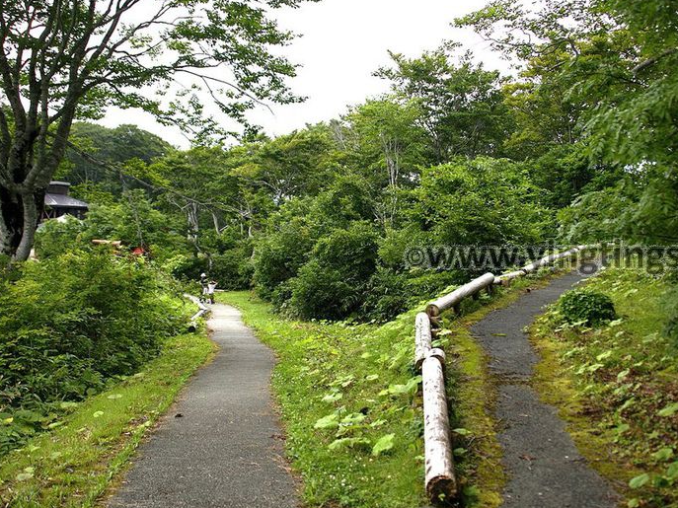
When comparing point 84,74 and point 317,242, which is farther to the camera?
point 317,242

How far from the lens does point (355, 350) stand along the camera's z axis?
10.9 meters

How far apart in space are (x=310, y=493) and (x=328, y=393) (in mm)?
3465

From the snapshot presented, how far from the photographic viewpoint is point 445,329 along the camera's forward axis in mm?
9536

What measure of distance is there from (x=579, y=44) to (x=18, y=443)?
23.0 m

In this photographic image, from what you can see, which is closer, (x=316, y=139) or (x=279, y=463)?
(x=279, y=463)

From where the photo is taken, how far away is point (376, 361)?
919cm

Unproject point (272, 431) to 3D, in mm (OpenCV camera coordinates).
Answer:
(-883, 2351, 7118)

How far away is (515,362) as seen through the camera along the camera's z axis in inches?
323

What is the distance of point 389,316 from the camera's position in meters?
17.0

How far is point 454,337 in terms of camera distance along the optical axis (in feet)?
31.8

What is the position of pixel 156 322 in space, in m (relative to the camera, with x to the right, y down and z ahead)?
(-5.30, 1.97, 15.40)

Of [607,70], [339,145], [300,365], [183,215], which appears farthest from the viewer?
[183,215]

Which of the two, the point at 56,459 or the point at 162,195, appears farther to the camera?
the point at 162,195

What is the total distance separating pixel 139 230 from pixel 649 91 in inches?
509

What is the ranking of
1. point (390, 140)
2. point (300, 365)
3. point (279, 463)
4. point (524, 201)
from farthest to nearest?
1. point (390, 140)
2. point (524, 201)
3. point (300, 365)
4. point (279, 463)

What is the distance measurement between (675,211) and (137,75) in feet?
42.9

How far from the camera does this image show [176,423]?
744 centimetres

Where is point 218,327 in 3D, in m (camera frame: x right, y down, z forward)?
(-4.61, 2.82, 20.36)

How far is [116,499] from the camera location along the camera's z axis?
4.97 meters

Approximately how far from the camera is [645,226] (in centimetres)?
444

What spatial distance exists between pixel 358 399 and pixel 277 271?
21.0 meters

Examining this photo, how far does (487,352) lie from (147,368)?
7.24 meters
